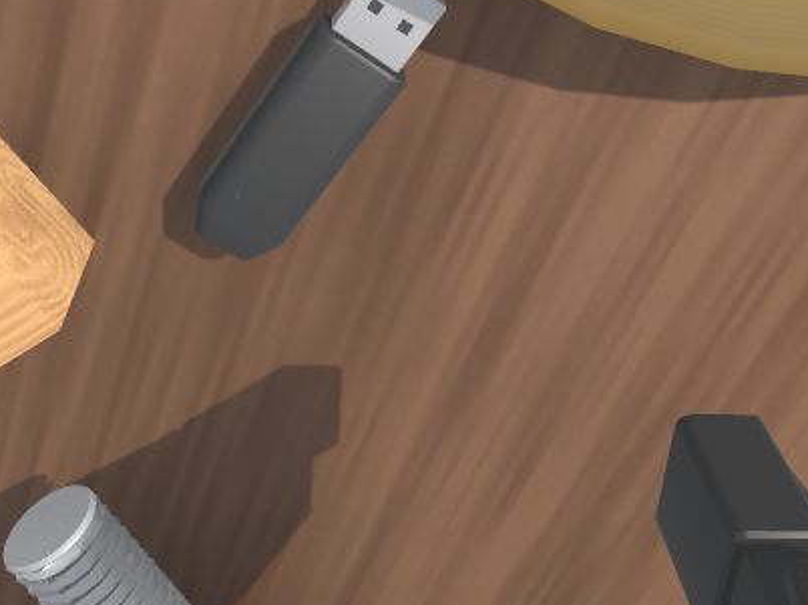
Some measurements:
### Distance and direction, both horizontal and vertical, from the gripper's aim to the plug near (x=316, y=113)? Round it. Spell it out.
zero centimetres to the left and three centimetres up

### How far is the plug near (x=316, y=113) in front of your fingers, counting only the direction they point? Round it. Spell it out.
five centimetres

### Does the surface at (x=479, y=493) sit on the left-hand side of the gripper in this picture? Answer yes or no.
no

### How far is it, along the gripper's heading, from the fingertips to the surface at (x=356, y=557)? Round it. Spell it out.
six centimetres

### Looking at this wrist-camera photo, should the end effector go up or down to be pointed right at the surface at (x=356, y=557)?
down

